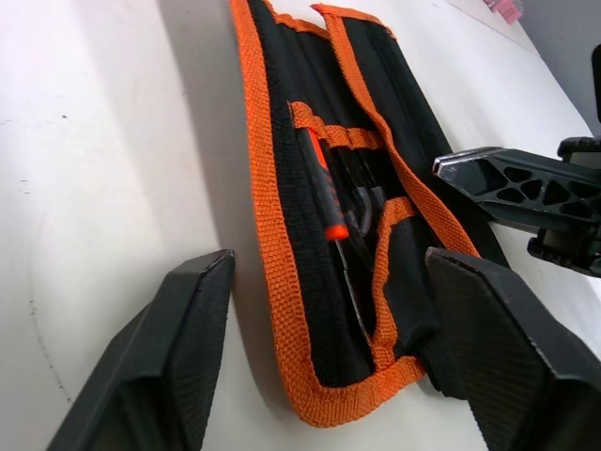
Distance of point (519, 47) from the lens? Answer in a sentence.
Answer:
The camera is 537 millimeters from point (519, 47).
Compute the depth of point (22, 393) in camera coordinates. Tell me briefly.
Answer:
Roughly 71 millimeters from the viewpoint.
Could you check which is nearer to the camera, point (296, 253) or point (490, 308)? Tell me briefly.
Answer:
Point (490, 308), it seems.
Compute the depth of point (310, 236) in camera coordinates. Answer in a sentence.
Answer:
Point (310, 236) sits about 107 millimeters away.
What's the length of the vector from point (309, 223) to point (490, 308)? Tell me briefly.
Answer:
Just about 54 millimeters.
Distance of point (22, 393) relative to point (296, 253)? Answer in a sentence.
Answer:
The distance is about 66 millimeters.
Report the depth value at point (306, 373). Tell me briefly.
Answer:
92 millimeters from the camera.
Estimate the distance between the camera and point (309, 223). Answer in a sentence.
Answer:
It's about 108 millimeters away.
